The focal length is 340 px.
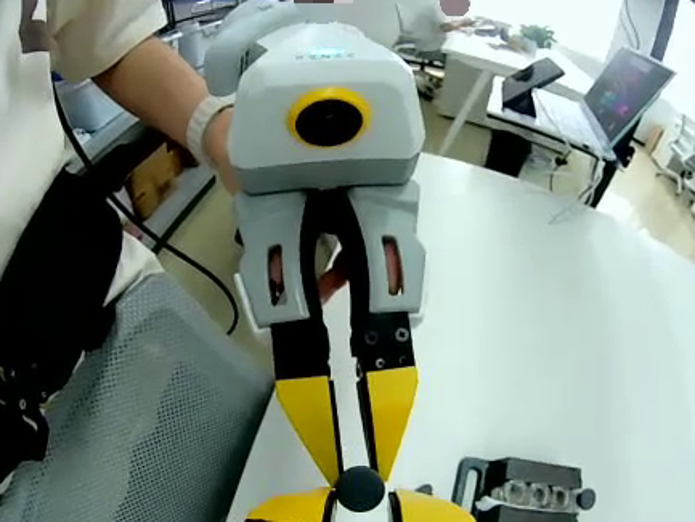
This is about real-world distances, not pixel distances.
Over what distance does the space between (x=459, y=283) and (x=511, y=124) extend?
14.53 inches

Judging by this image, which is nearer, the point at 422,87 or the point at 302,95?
the point at 302,95

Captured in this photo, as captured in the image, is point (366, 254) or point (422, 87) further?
point (422, 87)

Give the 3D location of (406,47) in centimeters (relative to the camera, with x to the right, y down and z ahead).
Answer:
(57.7, -224.2, 298.7)

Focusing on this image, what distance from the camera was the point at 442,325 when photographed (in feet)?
1.160

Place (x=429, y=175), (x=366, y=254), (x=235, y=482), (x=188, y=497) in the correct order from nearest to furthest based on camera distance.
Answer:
(x=366, y=254) < (x=188, y=497) < (x=235, y=482) < (x=429, y=175)

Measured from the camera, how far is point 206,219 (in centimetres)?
163.7

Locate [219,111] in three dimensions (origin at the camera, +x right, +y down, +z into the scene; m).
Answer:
(-0.079, -0.097, 0.189)

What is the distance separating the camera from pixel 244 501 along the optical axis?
0.740 ft

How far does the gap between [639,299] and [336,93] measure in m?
0.560

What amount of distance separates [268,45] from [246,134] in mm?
34

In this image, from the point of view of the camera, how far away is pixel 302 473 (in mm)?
246

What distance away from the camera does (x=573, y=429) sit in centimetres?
26.6

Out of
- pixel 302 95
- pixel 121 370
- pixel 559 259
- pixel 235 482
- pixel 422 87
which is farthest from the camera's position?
pixel 422 87

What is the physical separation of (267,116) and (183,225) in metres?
1.711

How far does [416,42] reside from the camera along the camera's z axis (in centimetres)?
284.9

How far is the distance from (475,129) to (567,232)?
7.334 feet

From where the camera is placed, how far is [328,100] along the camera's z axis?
0.100 m

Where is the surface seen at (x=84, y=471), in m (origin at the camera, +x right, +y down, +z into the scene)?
(-0.194, 0.137, 0.154)

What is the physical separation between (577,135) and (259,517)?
721 millimetres

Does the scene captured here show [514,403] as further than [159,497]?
Yes

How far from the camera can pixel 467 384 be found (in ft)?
1.002

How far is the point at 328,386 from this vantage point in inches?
4.64
